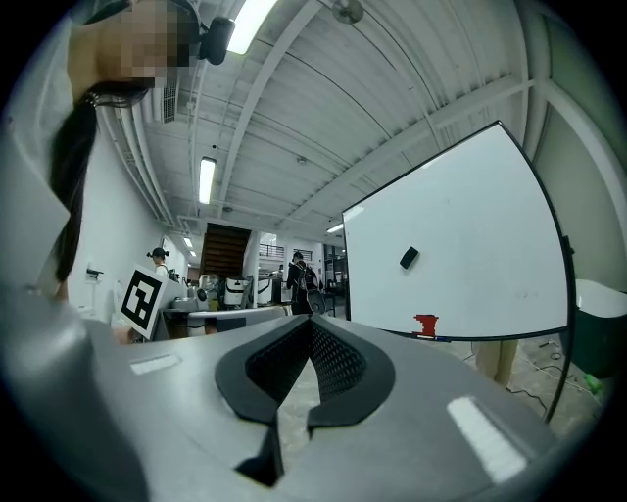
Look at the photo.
Query: Range to the eraser at column 410, row 258? Round it. Don't use digits.
Result: two feet
Query: How far is the spot at column 265, row 258 from where the picture was taken? Round it. Don't use digits.
Result: twelve feet
Query: Next, the distance between the eraser at column 410, row 258 and the spot at column 265, row 258. Round it. Don't use digits.
Result: twelve feet
Query: Which one's nearer, the spot at column 193, row 209 or the spot at column 345, row 171?
Result: the spot at column 345, row 171
Query: Depth check: which is nearer the camera, the spot at column 434, row 156 or the spot at column 265, row 134?
Result: the spot at column 434, row 156
Query: Is the spot at column 435, row 253 nearer the camera than the spot at column 301, row 246, or is it the reverse?
Result: the spot at column 435, row 253
